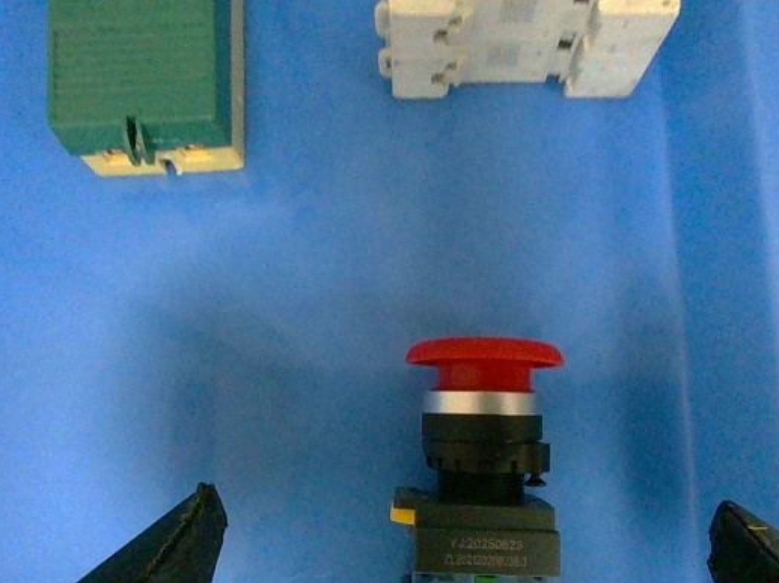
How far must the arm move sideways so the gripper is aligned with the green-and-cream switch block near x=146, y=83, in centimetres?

left by 7.4

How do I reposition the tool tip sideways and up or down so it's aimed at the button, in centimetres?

right by 0.8, down by 2.4

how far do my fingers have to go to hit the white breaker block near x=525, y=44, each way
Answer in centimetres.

right by 2.4, up by 6.5, forward by 10.7

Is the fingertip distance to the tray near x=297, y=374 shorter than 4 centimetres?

No.

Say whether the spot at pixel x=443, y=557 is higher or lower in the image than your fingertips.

Lower.

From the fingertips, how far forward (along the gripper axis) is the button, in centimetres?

1.7

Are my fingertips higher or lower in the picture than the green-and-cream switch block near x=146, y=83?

Lower.

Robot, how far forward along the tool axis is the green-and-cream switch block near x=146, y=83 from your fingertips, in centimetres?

9.1

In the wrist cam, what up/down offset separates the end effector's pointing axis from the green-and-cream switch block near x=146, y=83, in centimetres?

up by 5.6

